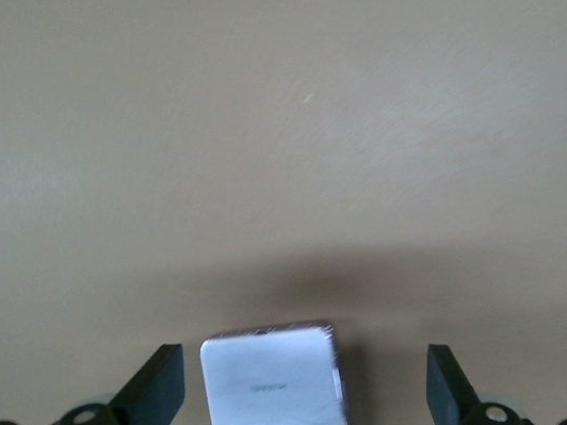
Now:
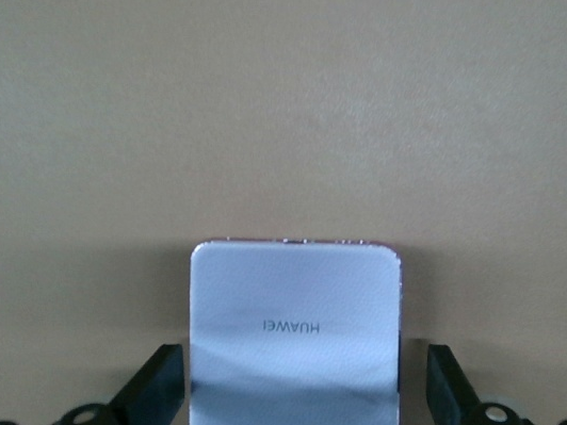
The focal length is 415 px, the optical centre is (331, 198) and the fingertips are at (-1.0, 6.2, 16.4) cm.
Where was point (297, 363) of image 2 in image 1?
[276, 410]
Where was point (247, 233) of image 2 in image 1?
[234, 328]
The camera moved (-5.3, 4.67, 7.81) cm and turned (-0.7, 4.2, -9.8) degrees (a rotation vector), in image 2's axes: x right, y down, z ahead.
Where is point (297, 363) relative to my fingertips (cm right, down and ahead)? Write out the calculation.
In image 1: (276, 410)
Lens distortion: small
Corrected for the turn = (276, 410) rotated by (0.7, -4.2, 9.8) degrees = (210, 392)
Disparity in x = 210 - 297 = -87 px
Pixels from centre = 210 - 331 = -121 px
Depth = (focal length * move right - pixels from centre * move ahead) / disparity = (415 * (-5.3) - (-121) * 7.81) / (-87) = (-2199.5 - (-945.01)) / (-87) = -1254.49 / (-87) = 14.4 cm
Right of the camera = (x - centre x) * depth / focal length = (297 - 331) * 14.4 / 415 = -1.2 cm
Down from the camera = (y - centre y) * depth / focal length = (363 - 198) * 14.4 / 415 = 5.7 cm
Offset = (right, down, depth) - fingertips = (-1.2, 5.7, 14.4) - (-1.0, 6.2, 16.4) = (-0.2, -0.5, -2.0) cm
Between the fingers? yes
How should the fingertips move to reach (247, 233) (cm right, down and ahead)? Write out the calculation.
In image 1: (234, 328)
Lens distortion: small
Corrected for the turn = (234, 328) rotated by (0.7, -4.2, 9.8) degrees = (181, 304)
Disparity in y = 304 - 233 = 71 px
Pixels from centre = 304 - 198 = 106 px
Depth = (focal length * move down - pixels from centre * move ahead) / disparity = (415 * 4.67 - 106 * 7.81) / 71 = (1938.05 - 827.86) / 71 = 1110.19 / 71 = 15.6 cm
Right of the camera = (x - centre x) * depth / focal length = (247 - 331) * 15.6 / 415 = -3.2 cm
Down from the camera = (y - centre y) * depth / focal length = (233 - 198) * 15.6 / 415 = 1.3 cm
Offset = (right, down, depth) - fingertips = (-3.2, 1.3, 15.6) - (-1.0, 6.2, 16.4) = (-2.2, -4.9, -0.8) cm
Between the fingers? no
